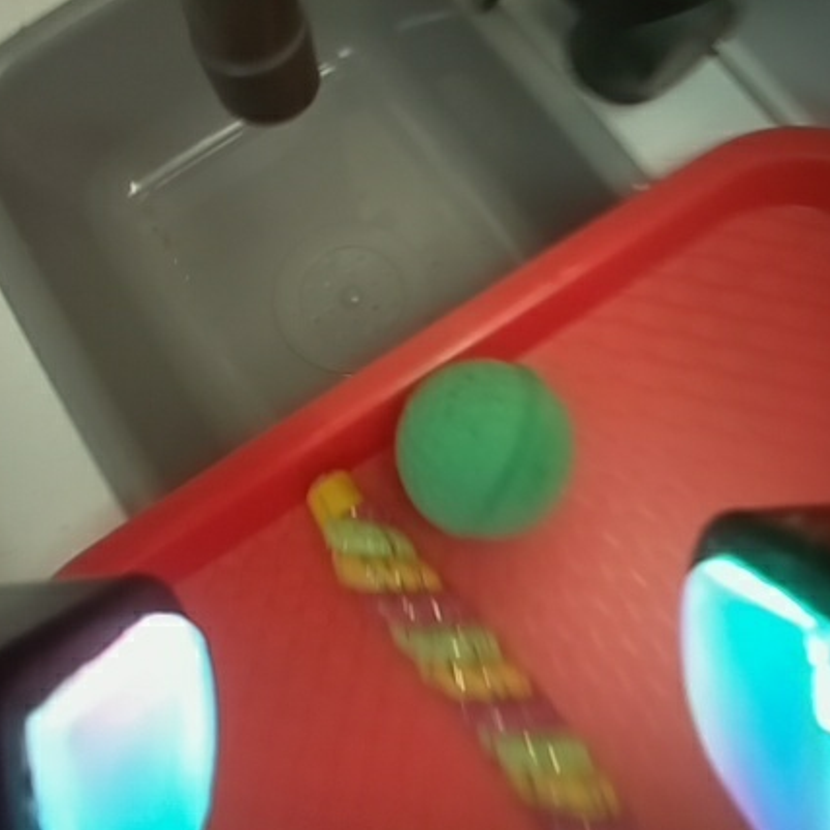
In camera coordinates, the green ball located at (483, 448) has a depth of 13.5 cm.
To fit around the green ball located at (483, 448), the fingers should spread 3.9 cm.
